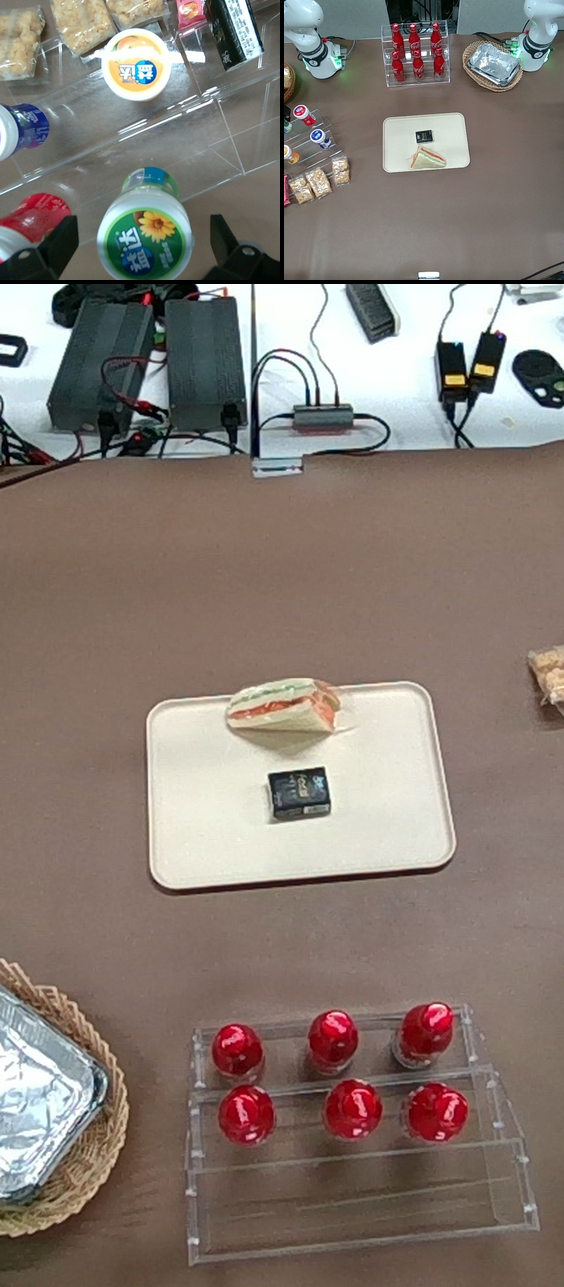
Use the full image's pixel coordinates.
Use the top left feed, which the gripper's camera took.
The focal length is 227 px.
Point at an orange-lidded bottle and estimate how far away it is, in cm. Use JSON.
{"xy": [135, 64], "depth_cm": 17.3}
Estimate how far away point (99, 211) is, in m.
0.212
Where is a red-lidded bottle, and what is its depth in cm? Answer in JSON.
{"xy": [23, 224], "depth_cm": 15.0}
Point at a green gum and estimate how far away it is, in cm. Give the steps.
Location: (145, 235)
Edges: (100, 223), (190, 223)
Apparent span = 190 - 100 = 90 px
True span ≈ 5.0 cm
Distance from the camera = focal length × true span / apparent span = 227 × 5.0 / 90 = 12.6 cm
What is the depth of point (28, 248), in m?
0.100
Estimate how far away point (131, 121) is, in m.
0.347
